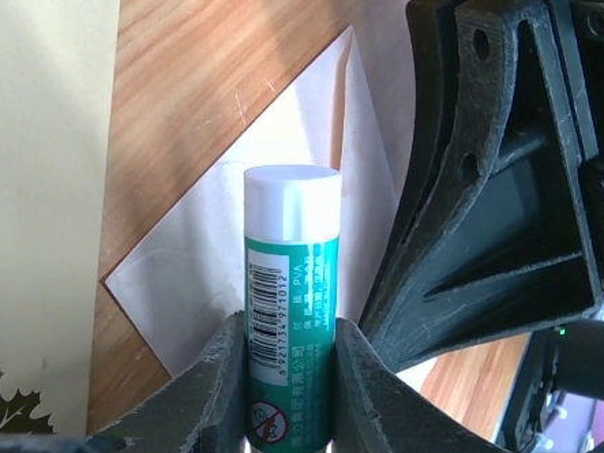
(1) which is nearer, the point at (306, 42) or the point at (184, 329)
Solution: the point at (184, 329)
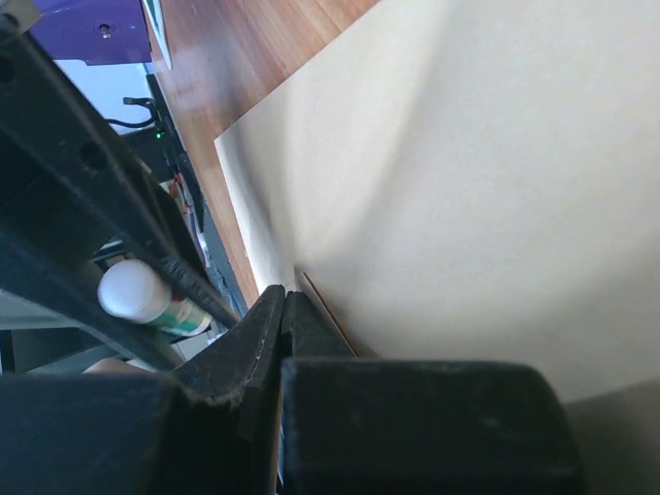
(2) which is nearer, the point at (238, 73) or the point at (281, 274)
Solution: the point at (238, 73)
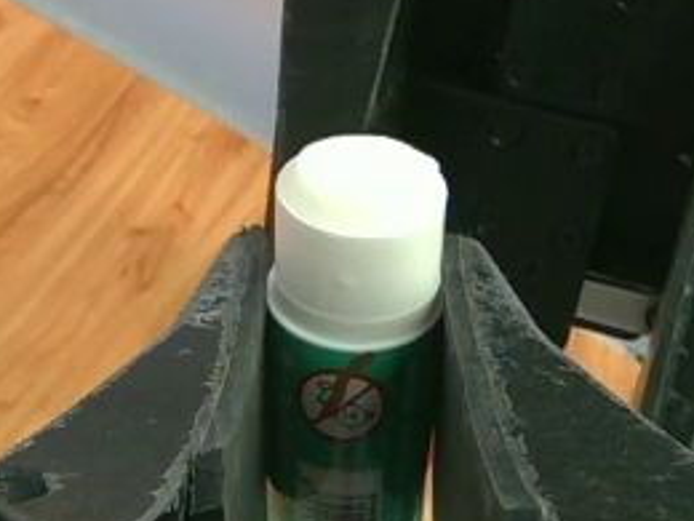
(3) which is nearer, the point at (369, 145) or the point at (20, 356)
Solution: the point at (369, 145)
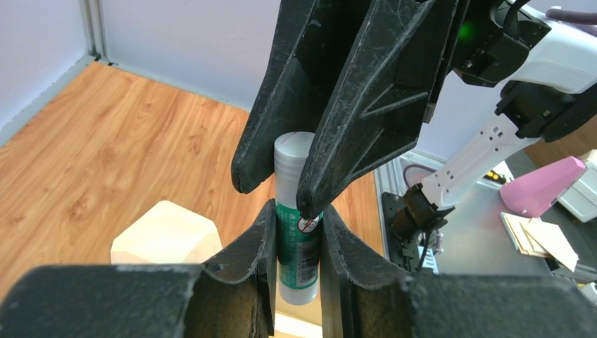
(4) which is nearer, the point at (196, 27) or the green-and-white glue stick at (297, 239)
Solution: the green-and-white glue stick at (297, 239)
